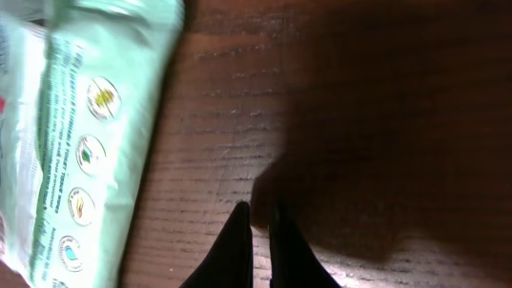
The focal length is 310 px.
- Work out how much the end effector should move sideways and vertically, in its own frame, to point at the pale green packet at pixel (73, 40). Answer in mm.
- 60 mm to the left and 52 mm up
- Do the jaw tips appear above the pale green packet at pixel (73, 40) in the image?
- no
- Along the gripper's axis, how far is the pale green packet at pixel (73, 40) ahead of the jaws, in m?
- about 0.03 m
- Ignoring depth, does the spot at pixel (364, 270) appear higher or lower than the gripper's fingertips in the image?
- lower
